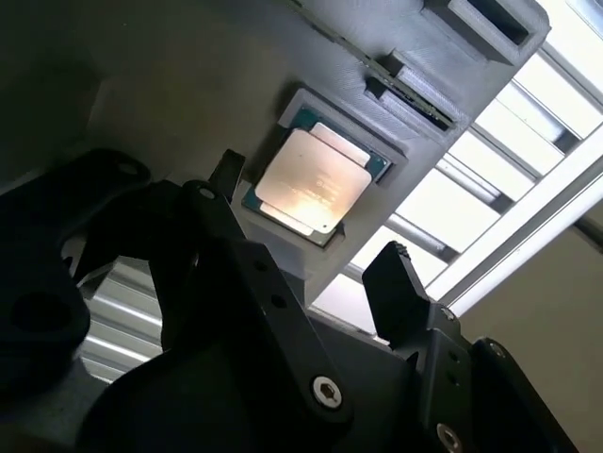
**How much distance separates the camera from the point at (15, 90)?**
15.6 centimeters.

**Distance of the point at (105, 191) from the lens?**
8.6 centimeters.

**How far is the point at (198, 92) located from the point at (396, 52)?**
8.3 centimeters.

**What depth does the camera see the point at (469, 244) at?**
21.0 centimeters.

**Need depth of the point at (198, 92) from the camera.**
15.8 centimeters.

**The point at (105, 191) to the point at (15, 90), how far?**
11.4 centimeters.

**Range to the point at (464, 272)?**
22.1 centimeters.

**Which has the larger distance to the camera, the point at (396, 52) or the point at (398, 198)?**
The point at (398, 198).

